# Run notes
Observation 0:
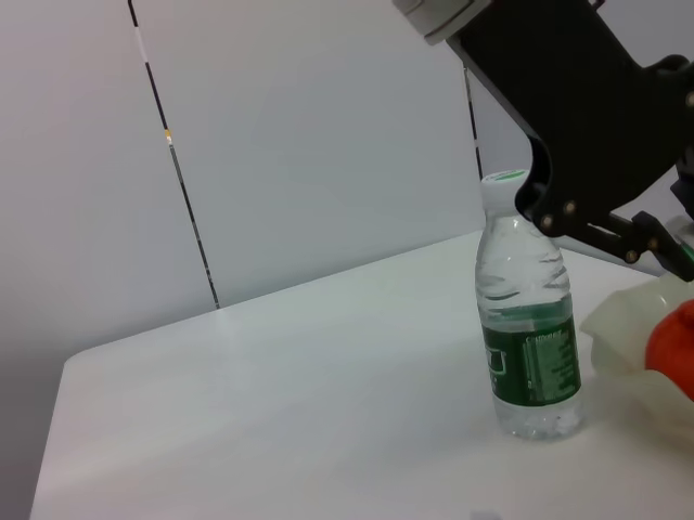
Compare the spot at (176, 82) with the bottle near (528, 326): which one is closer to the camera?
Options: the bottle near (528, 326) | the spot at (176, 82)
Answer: the bottle near (528, 326)
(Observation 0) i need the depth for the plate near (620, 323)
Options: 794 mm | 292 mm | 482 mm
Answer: 482 mm
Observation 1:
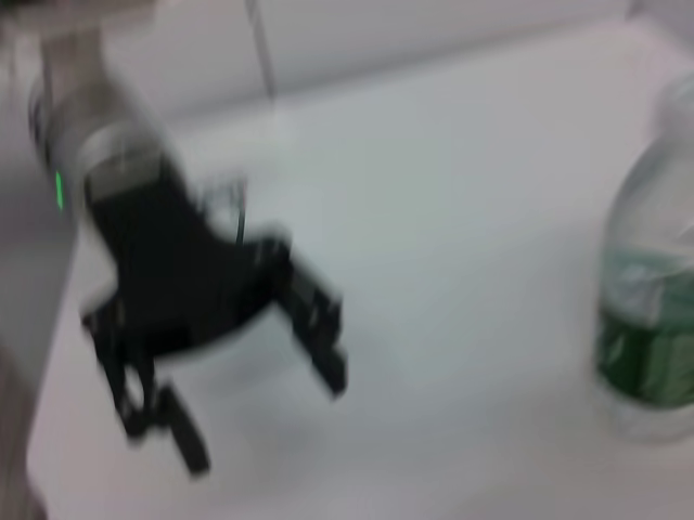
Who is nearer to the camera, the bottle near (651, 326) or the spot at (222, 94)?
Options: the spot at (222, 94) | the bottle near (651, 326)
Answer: the bottle near (651, 326)
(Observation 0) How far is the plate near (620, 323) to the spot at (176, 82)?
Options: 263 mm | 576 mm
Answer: 576 mm
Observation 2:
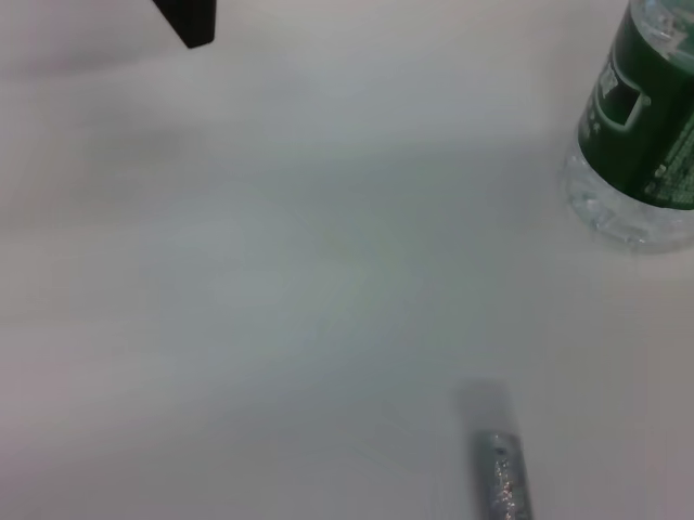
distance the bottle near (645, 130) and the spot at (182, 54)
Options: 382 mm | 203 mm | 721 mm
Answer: 203 mm
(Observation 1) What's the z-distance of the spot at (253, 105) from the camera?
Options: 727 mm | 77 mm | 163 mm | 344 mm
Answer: 727 mm
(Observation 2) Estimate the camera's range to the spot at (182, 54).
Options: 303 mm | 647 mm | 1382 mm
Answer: 303 mm
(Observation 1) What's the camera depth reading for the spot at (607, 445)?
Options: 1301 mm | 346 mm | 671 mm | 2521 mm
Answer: 346 mm
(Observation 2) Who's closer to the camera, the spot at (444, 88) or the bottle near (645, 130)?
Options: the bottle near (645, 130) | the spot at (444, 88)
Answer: the bottle near (645, 130)
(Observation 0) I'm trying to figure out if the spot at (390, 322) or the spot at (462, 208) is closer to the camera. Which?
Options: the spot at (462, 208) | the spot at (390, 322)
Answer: the spot at (390, 322)
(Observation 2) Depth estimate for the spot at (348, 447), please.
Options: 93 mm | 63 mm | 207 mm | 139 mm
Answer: 207 mm
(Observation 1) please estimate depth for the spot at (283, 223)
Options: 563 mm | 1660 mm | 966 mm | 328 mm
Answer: 563 mm
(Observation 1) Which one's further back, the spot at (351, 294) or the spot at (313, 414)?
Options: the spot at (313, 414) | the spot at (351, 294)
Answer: the spot at (351, 294)
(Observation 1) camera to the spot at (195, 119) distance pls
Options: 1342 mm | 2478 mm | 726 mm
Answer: 726 mm
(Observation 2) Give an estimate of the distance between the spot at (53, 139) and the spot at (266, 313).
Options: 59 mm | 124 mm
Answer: 124 mm
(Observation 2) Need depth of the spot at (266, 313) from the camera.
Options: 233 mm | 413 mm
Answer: 233 mm
